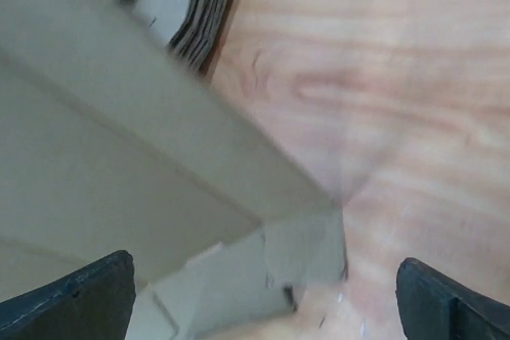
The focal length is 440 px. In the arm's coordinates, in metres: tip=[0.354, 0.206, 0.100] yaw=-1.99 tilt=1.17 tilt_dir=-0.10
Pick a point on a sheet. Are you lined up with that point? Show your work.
Sheet: pixel (56, 172)
Where the gripper would land, going straight down: (378, 271)
Offset right in the image: about -0.070 m
Offset up in the image: about 0.035 m
Image right, in the arm's axes = (cos(yaw), sin(yaw)) = (cos(-1.99), sin(-1.99)) = (-0.407, -0.913)
Image up, in the arm's axes = (-sin(yaw), cos(yaw)) = (0.913, -0.407)
Move = offset right * image right + offset up * image up = -0.070 * (-0.407, -0.913) + 0.035 * (0.913, -0.407) = (0.060, 0.050) m
New position = tip + move = (0.354, 0.206) + (0.060, 0.050) = (0.414, 0.256) m
Distance to move = sqrt(0.060^2 + 0.050^2) = 0.078 m
Lined up (within 0.02 m)? 0.078 >= 0.02, so no
